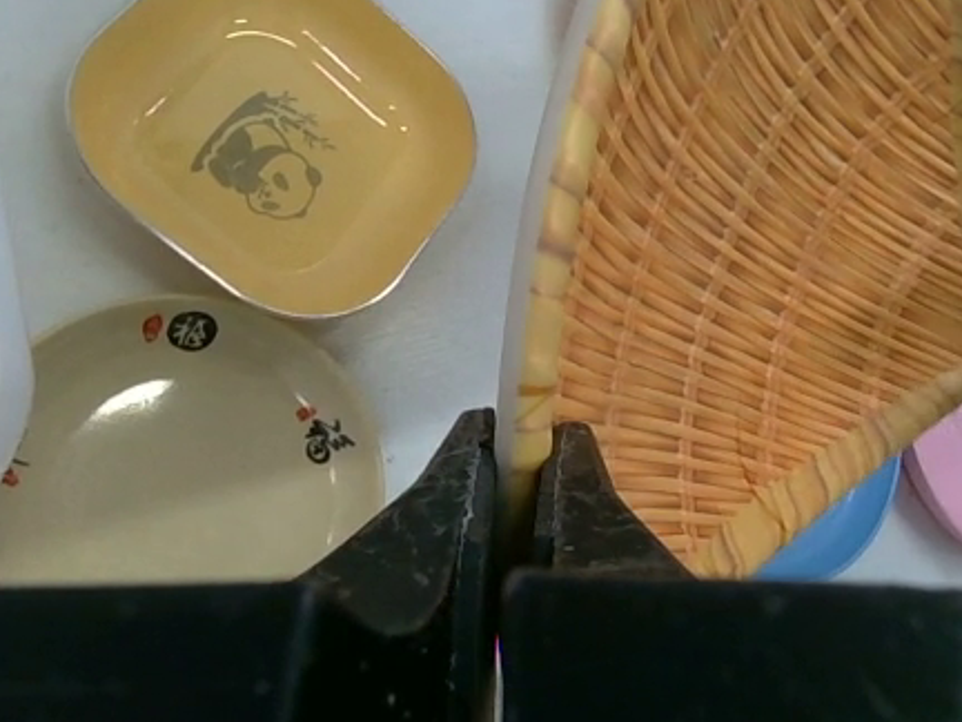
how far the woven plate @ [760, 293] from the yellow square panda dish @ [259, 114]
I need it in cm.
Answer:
It comes to 25.4 centimeters.
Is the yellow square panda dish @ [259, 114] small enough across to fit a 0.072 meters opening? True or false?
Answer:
false
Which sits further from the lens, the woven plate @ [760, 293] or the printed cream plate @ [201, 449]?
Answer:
The printed cream plate is farther.
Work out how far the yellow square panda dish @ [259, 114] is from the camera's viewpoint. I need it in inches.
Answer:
That's 14.9 inches.
